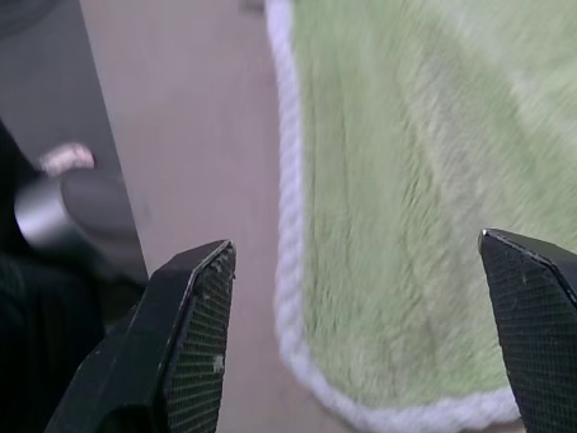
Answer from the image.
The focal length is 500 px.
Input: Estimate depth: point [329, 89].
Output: 20.4cm
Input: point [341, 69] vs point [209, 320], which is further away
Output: Point [341, 69]
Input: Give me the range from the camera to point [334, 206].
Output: 17.6cm
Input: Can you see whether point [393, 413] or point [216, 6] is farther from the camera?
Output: Point [216, 6]
